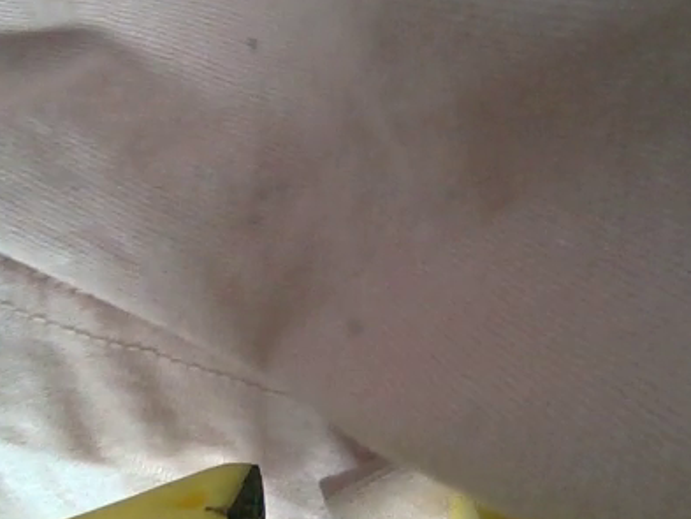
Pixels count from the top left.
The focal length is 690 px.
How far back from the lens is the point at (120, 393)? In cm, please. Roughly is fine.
Around 11 cm.

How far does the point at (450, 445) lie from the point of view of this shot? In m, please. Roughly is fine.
Around 0.08 m.

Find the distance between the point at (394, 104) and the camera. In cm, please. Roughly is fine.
Around 8 cm.

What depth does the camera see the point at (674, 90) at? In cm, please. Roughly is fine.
Around 7 cm.

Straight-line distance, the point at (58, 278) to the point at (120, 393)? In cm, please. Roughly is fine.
Around 2 cm.

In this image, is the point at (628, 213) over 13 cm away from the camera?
Nope.

